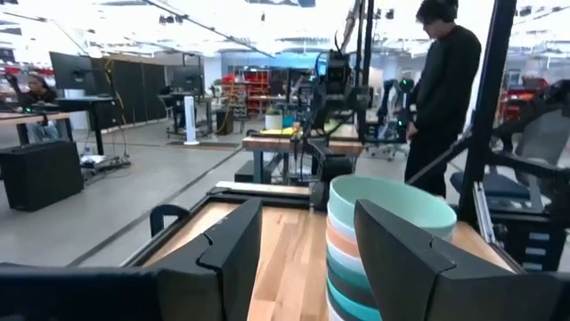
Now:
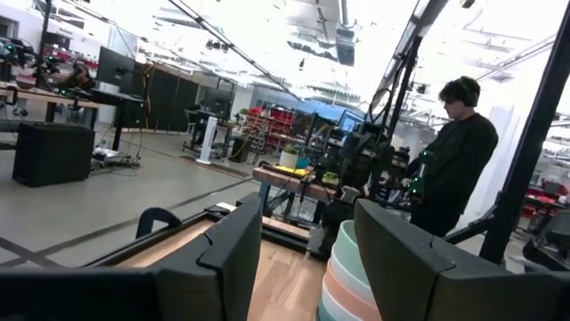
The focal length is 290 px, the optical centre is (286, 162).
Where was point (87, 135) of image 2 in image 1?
[69, 148]
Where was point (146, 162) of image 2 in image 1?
[136, 158]
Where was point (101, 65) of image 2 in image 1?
[57, 71]
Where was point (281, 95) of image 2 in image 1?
[251, 56]
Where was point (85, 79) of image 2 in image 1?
[42, 91]
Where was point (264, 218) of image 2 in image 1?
[264, 188]
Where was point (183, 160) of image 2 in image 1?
[171, 146]
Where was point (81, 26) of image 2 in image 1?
[19, 32]
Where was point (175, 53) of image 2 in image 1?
[130, 38]
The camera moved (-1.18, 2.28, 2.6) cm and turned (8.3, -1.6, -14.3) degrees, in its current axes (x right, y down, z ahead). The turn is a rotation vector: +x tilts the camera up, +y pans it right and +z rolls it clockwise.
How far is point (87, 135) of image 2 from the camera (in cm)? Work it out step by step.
Same point in image 1: (69, 148)
Lens distortion: small
With the camera's turn undone = (69, 148) rotated by (-8.3, 1.6, 14.3) degrees = (88, 139)
Shift in y = 139 − 135 = 4 px, too small to triangulate
Estimated depth ≈ 315.7 cm
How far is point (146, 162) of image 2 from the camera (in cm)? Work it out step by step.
Same point in image 1: (136, 158)
Lens distortion: small
With the camera's turn undone = (136, 158) rotated by (-8.3, 1.6, 14.3) degrees = (147, 164)
Shift in y = 164 − 162 = 2 px, too small to triangulate
Estimated depth ≈ 475.7 cm
